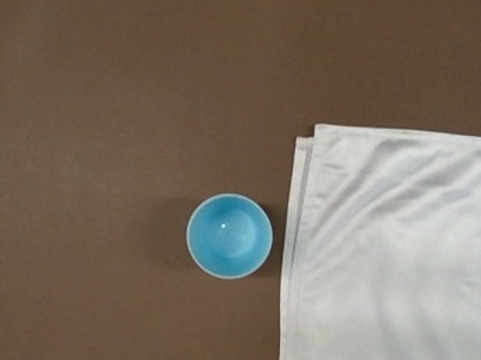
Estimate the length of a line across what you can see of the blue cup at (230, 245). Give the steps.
True span ≈ 8.2 cm
Endpoints: (230, 194), (230, 279)
Span in the image = 279 - 194 = 85 px
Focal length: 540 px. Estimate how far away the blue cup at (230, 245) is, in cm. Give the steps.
Distance = focal length · true span / span in the image = 540 · 8.2 / 85 = 52.1 cm
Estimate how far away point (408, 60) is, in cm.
56.7
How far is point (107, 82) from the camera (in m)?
0.566
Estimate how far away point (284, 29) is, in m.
0.567
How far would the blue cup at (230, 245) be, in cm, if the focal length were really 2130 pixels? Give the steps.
Distance = focal length · true span / span in the image = 2130 · 8.2 / 85 = 205.5 cm
